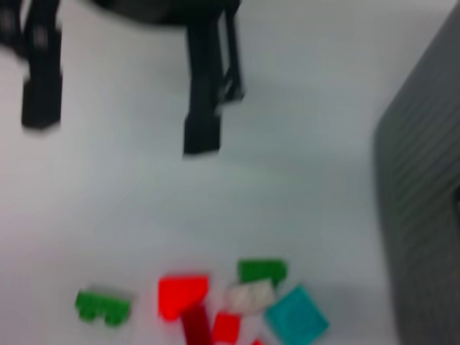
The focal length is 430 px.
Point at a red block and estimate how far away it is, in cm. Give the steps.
Pixel: (226, 332)
Edge pixels: (214, 326), (239, 329)
Size in the image = √((239 − 214)² + (329 − 326)²) = 25 px
True size ≈ 1.6 cm
Depth = focal length × true size ÷ size in the image = 430 × 1.6 ÷ 25 = 27.5 cm
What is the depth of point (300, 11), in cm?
44.9
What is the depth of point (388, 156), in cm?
32.2
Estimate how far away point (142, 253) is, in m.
0.301
